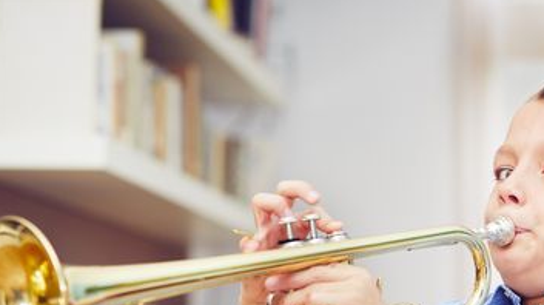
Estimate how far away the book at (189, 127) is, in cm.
266.0
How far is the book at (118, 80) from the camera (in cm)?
219.1
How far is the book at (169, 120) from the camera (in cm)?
248.6
